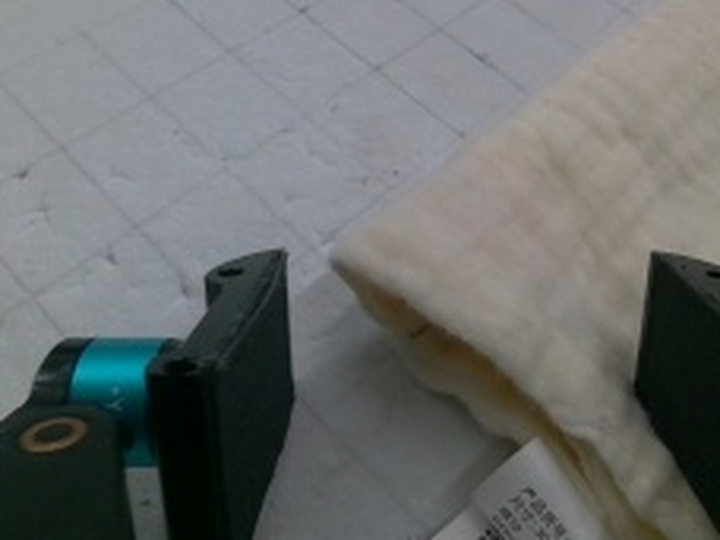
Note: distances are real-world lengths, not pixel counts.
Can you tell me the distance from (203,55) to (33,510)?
4.35 inches

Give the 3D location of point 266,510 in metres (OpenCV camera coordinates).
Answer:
(-0.013, 0.035, 0.099)

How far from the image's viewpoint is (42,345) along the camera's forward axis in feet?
0.37

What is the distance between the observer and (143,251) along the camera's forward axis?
121 mm

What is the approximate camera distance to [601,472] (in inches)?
3.38

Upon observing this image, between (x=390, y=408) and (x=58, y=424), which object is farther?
(x=390, y=408)

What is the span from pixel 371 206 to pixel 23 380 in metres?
0.06

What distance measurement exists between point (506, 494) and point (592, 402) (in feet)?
0.05

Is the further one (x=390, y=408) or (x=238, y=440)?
(x=390, y=408)

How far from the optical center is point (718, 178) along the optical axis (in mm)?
115

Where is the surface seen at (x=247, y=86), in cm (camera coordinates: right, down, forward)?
(-2.3, -3.7, 14.2)

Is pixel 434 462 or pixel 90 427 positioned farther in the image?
pixel 434 462

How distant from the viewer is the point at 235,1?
154 millimetres

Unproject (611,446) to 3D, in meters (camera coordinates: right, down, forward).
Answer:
(0.031, 0.022, 0.084)

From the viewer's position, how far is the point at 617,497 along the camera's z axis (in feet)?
0.27

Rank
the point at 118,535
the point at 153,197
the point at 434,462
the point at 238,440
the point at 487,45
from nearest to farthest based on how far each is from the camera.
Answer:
the point at 118,535 → the point at 238,440 → the point at 434,462 → the point at 153,197 → the point at 487,45

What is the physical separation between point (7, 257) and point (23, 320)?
0.01 metres

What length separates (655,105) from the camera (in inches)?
4.65

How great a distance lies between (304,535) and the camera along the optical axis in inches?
3.86

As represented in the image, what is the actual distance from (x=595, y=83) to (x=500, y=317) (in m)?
0.05

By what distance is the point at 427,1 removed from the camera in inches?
6.19

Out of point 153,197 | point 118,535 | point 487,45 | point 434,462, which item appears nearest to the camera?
point 118,535
